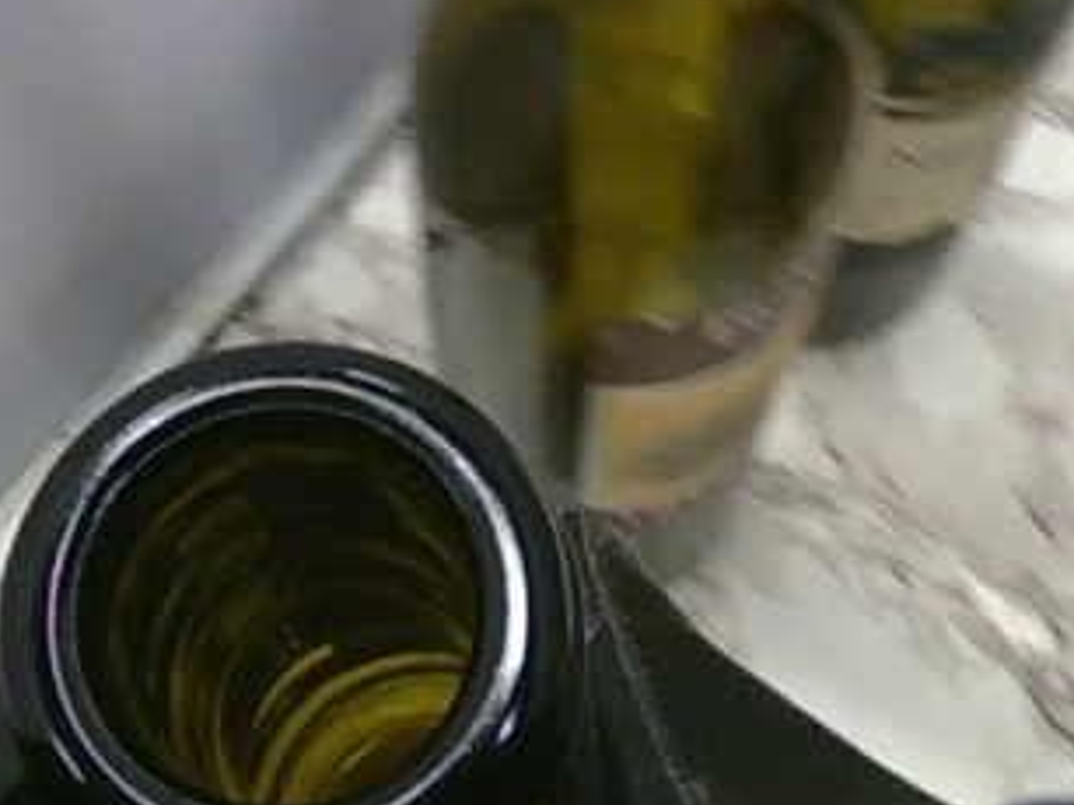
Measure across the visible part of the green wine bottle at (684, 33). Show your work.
Real span ≈ 6.1 cm
Opposite edges: (425, 33), (841, 33)
Span in pixels = 841 - 425 = 416 px
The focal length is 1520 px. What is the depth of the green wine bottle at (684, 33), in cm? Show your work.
Distance = focal length · real span / span in pixels = 1520 · 6.1 / 416 = 22.3 cm
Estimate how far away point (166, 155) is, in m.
0.422
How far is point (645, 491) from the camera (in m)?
0.303
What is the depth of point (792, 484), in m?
0.400
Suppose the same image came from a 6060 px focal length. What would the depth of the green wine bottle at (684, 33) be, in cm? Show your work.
Distance = focal length · real span / span in pixels = 6060 · 6.1 / 416 = 88.9 cm
